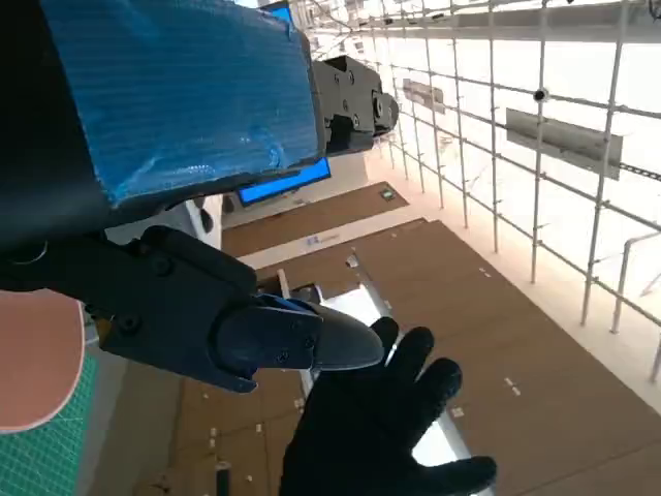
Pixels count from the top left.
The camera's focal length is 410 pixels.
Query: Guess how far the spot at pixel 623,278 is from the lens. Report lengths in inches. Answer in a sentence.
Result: Relative to the camera, the spot at pixel 623,278 sits at a depth of 114.6in.
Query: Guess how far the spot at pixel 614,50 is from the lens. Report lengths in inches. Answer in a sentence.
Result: Relative to the camera, the spot at pixel 614,50 sits at a depth of 100.7in.
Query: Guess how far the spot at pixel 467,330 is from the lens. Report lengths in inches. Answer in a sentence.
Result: Relative to the camera, the spot at pixel 467,330 sits at a depth of 114.4in.
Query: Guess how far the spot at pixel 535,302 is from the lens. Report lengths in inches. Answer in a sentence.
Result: Relative to the camera, the spot at pixel 535,302 sits at a depth of 123.6in.
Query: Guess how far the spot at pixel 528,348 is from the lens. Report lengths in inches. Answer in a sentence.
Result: Relative to the camera, the spot at pixel 528,348 sits at a depth of 104.8in.
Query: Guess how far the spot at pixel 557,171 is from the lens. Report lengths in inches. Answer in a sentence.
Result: Relative to the camera, the spot at pixel 557,171 sits at a depth of 130.1in.
